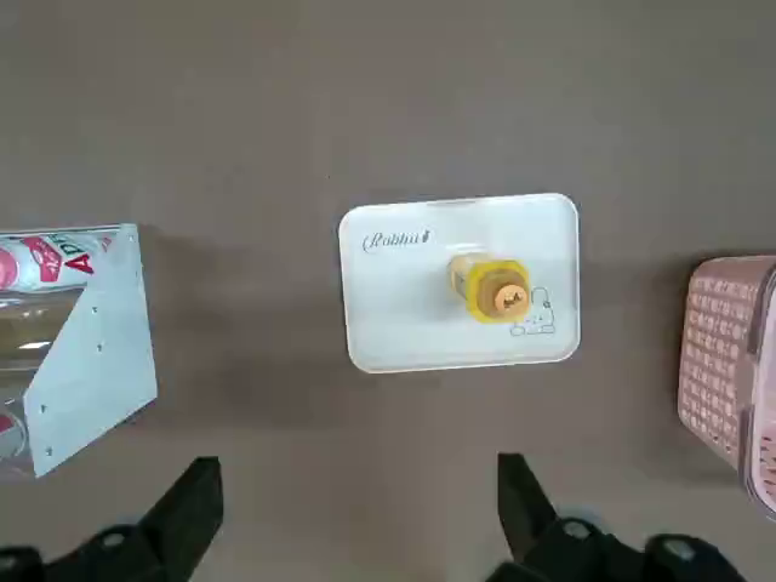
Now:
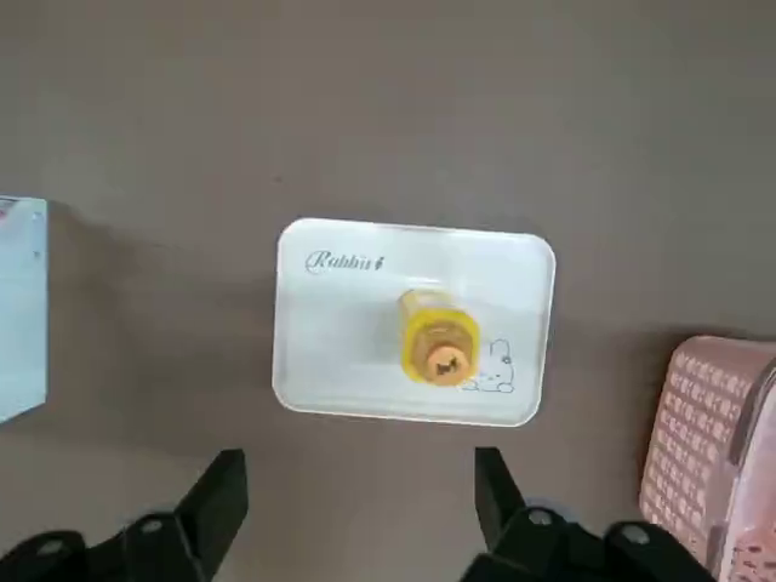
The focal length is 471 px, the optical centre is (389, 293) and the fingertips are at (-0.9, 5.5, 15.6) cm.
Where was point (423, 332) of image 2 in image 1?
[485, 279]
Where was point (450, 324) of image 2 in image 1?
[505, 270]
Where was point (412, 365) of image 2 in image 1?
[478, 309]
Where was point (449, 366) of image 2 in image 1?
[513, 300]
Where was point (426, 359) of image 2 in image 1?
[492, 299]
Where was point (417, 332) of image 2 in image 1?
[479, 281]
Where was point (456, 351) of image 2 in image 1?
[516, 287]
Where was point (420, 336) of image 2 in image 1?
[482, 283]
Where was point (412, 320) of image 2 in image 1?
[472, 273]
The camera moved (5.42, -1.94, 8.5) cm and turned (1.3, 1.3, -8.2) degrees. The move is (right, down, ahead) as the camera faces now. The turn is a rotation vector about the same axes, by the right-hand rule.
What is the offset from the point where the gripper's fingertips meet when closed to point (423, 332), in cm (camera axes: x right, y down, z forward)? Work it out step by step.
In image 1: (485, 279)
Lens distortion: small
Without the rotation = (485, 279) rotated by (-1.3, -1.3, 8.2) degrees = (474, 303)
Shift in x = 474 - 423 = 51 px
Pixels from centre = 474 - 389 = 85 px
Depth = (focal length * move right - pixels from centre * move ahead) / shift = (471 * 5.42 - 85 * 8.5) / 51 = (2552.82 - 722.5) / 51 = 1830.32 / 51 = 35.9 cm
Right of the camera = (x - centre x) * depth / focal length = (423 - 389) * 35.9 / 471 = 2.6 cm
Down from the camera = (y - centre y) * depth / focal length = (332 - 293) * 35.9 / 471 = 3.0 cm
Offset = (right, down, depth) - fingertips = (2.6, 3.0, 35.9) - (-0.9, 5.5, 15.6) = (3.5, -2.5, 20.3) cm
Would the fingertips close on that exact spot? no
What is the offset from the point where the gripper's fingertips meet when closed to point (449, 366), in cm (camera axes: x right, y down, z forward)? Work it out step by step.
In image 1: (513, 300)
Lens distortion: small
Without the rotation = (513, 300) rotated by (-1.3, -1.3, 8.2) degrees = (499, 327)
Shift in x = 499 - 449 = 50 px
Pixels from centre = 499 - 389 = 110 px
Depth = (focal length * move right - pixels from centre * move ahead) / shift = (471 * 5.42 - 110 * 8.5) / 50 = (2552.82 - 935) / 50 = 1617.82 / 50 = 32.4 cm
Right of the camera = (x - centre x) * depth / focal length = (449 - 389) * 32.4 / 471 = 4.1 cm
Down from the camera = (y - centre y) * depth / focal length = (366 - 293) * 32.4 / 471 = 5.0 cm
Offset = (right, down, depth) - fingertips = (4.1, 5.0, 32.4) - (-0.9, 5.5, 15.6) = (5.0, -0.5, 16.8) cm
Would the fingertips close on that exact spot? no
